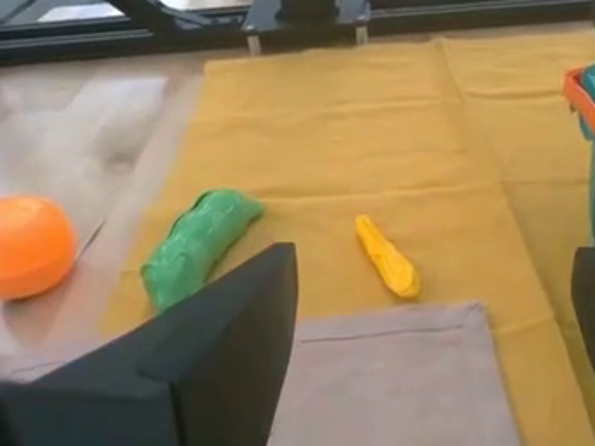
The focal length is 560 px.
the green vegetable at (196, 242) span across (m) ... 0.031
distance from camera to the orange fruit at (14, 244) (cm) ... 28.1
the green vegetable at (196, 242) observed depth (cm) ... 29.2
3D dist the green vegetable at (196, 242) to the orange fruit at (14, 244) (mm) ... 89
